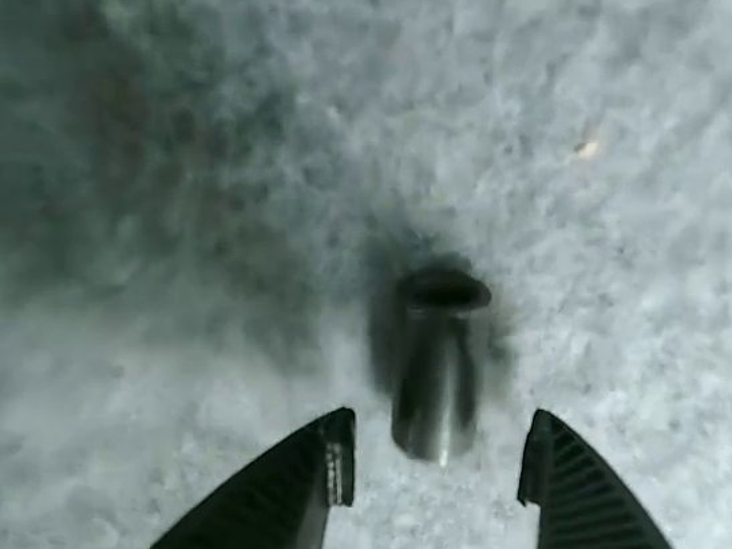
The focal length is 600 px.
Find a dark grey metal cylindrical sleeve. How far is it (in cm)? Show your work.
Position in the image: (443, 301)
Edge pixels: (436, 462), (445, 271)
Span in the image = √((445 − 436)² + (462 − 271)²) = 191 px
Actual span ≈ 3.7 cm
Distance from the camera = focal length × actual span / span in the image = 600 × 3.7 / 191 = 11.6 cm
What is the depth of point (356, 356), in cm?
12.7
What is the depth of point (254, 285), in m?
0.12
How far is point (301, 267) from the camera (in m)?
0.12
